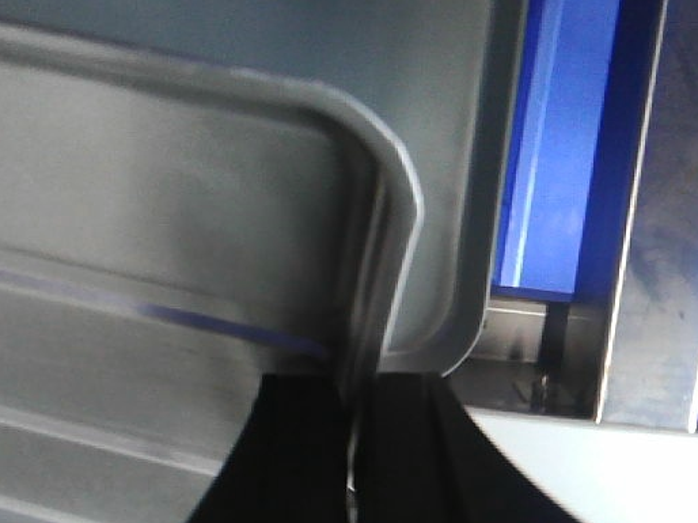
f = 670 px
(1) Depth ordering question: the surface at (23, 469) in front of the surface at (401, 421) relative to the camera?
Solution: no
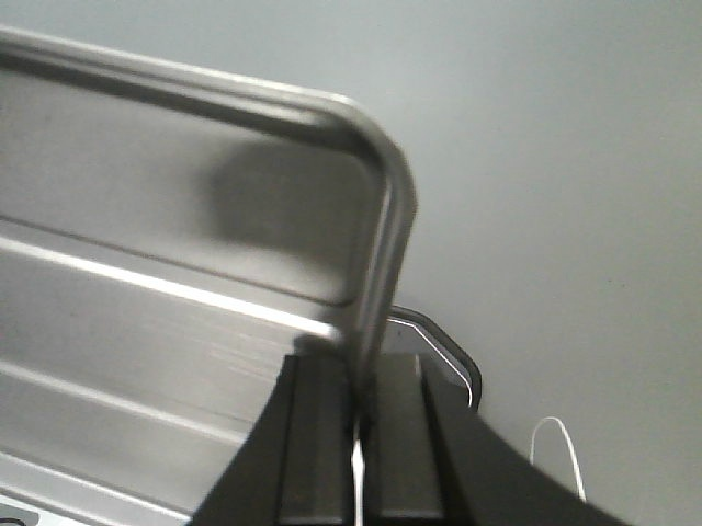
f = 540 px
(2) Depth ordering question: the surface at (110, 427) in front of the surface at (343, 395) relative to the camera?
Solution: no
